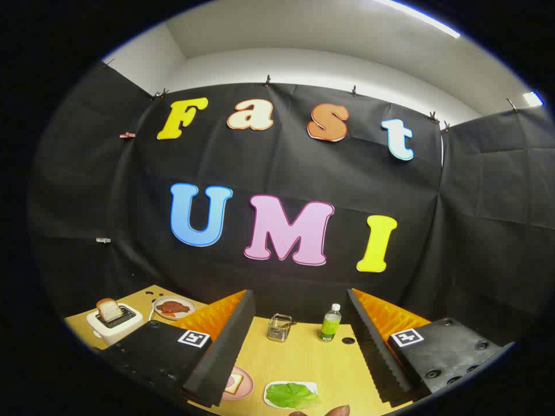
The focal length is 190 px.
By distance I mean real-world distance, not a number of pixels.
Point x=332, y=129 is how far from point x=165, y=248? 105.5cm
please estimate depth for point x=165, y=183 86.3cm
Find the depth of point x=262, y=95. 83.1cm
